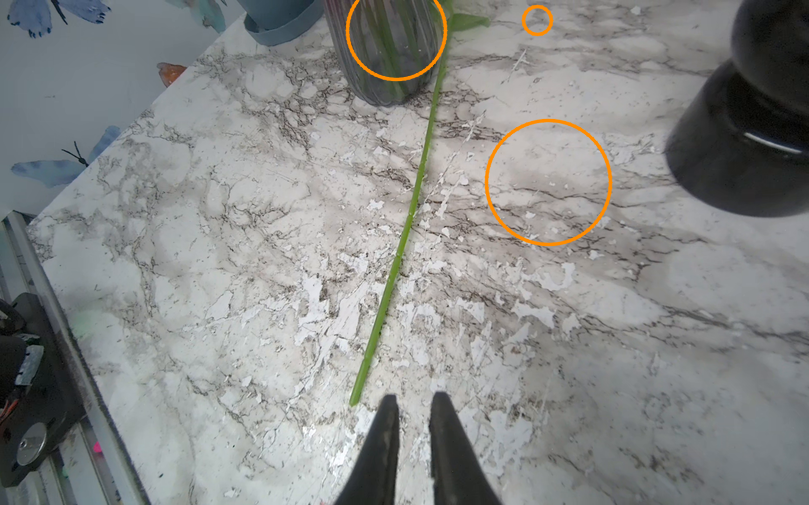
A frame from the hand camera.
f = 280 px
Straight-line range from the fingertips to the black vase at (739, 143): 22 cm.
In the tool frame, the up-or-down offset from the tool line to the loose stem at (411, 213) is 1 cm up.
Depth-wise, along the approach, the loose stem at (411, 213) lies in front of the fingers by 16 cm.
